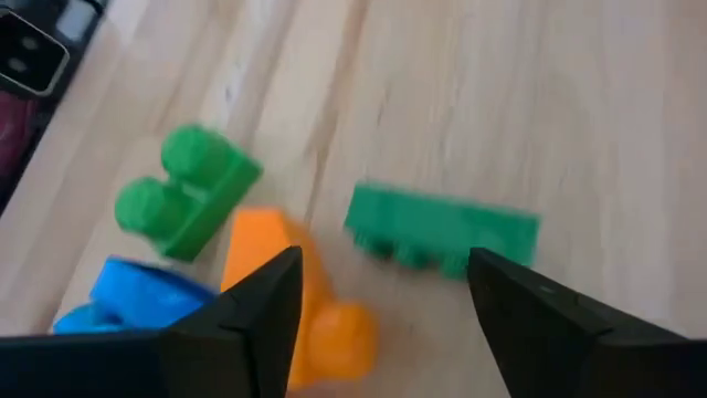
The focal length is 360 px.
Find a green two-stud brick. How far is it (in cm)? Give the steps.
Pixel: (189, 199)
Edge pixels: (148, 238), (223, 139)
Span in the image = √((223 − 148)² + (238 − 139)²) = 124 px
Physical span ≈ 5.7 cm
Distance = focal length × physical span ÷ span in the image = 360 × 5.7 ÷ 124 = 16.5 cm
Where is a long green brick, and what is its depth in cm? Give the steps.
Pixel: (442, 231)
Edge pixels: (345, 217), (534, 253)
Span in the image = √((534 − 345)² + (253 − 217)²) = 192 px
Physical span ≈ 6.6 cm
Distance = focal length × physical span ÷ span in the image = 360 × 6.6 ÷ 192 = 12.4 cm
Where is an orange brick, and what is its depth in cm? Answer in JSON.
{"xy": [340, 339], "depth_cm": 11.6}
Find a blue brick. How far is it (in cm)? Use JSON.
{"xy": [134, 297], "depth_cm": 14.4}
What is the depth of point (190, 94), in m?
0.224
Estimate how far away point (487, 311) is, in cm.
9.3
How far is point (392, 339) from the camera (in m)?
0.139
